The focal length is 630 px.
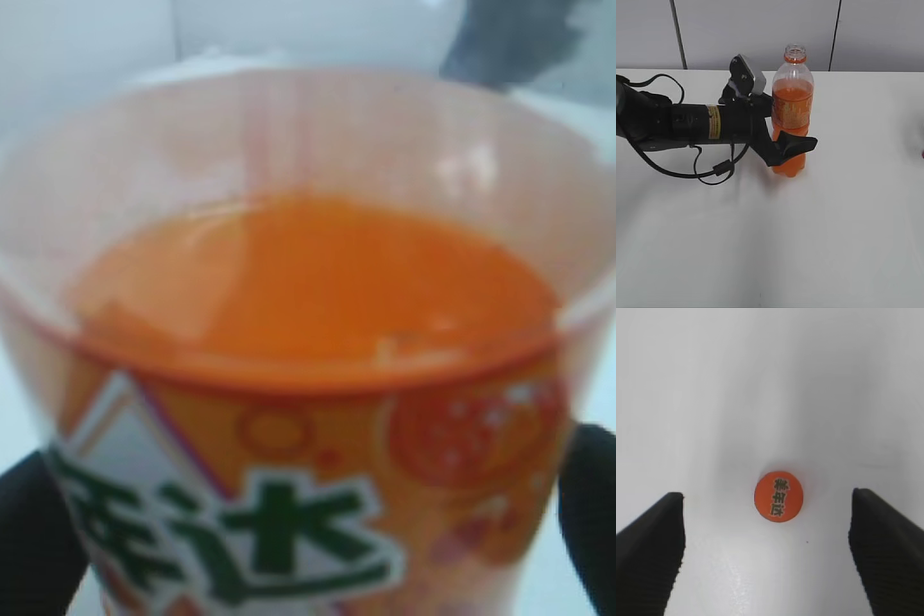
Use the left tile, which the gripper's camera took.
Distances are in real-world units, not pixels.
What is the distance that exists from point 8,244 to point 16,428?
128 mm

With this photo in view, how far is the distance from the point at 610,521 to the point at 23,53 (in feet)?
1.681

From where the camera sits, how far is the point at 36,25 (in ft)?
1.580

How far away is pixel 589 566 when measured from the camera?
0.110 m

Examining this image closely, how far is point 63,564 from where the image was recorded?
10.6 centimetres

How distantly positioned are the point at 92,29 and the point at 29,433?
16.44 inches

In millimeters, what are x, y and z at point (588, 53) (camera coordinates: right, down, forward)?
(215, -196, 481)

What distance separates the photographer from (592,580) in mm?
109

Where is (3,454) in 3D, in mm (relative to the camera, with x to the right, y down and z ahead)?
(-101, 49, 215)

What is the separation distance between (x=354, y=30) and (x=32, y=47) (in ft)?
0.829

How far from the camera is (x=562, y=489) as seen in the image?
11.9cm

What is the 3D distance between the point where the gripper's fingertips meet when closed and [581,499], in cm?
4.5

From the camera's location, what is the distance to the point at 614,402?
0.233 m

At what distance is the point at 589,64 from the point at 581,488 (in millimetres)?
461

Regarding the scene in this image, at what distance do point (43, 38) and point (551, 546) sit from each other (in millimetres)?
493

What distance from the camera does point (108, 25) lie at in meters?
0.537

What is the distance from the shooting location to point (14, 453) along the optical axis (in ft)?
0.706

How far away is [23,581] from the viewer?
0.094m

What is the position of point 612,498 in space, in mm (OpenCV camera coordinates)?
(48, 30, 101)
